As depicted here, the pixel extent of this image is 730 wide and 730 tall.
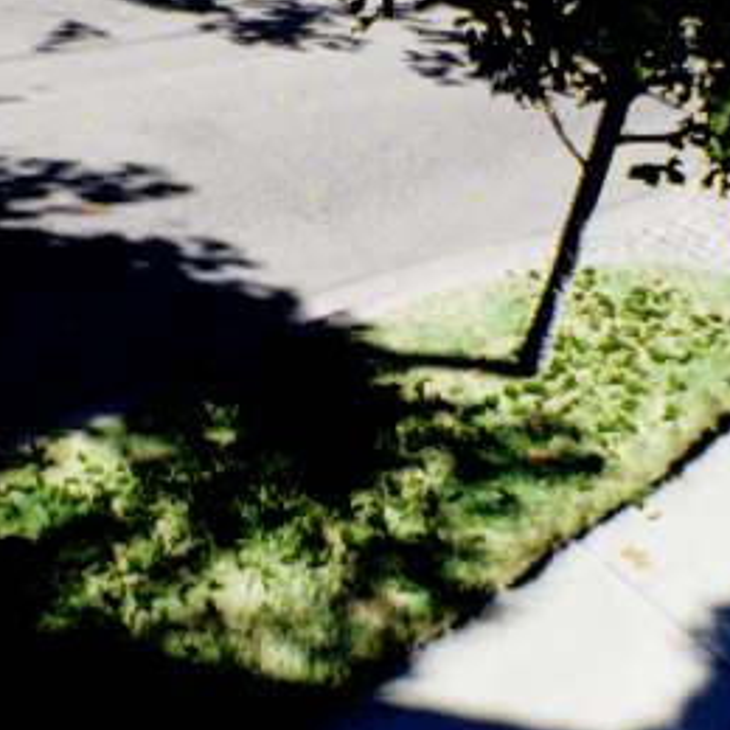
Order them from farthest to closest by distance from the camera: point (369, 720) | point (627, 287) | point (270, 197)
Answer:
point (270, 197), point (627, 287), point (369, 720)

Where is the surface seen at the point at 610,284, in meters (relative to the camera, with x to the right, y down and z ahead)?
(1.78, -0.63, 6.69)

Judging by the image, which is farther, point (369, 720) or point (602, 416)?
point (602, 416)

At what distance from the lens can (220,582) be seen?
13.5 ft

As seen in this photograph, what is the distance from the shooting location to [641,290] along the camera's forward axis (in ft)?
21.5

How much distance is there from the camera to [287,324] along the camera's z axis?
5954 mm

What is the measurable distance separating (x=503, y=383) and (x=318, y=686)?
2.35 metres

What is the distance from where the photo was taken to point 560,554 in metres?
4.63

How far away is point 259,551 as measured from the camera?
4341mm

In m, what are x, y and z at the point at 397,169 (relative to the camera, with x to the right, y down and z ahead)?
(0.28, -1.78, 7.92)

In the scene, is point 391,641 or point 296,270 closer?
point 391,641

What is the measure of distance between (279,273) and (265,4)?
21.4 ft

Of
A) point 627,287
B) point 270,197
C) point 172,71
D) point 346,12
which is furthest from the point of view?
point 346,12

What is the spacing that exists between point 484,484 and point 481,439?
343 millimetres

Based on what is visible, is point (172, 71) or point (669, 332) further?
point (172, 71)

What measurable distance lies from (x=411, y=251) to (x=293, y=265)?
0.95 m

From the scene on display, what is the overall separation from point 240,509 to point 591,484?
6.11ft

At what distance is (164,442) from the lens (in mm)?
4789

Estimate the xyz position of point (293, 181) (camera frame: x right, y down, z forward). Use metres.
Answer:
(-0.62, -1.60, 7.50)

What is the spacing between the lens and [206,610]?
13.3 ft

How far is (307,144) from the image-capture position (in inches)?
319

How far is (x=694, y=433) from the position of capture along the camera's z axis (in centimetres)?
549

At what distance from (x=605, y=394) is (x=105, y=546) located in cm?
310
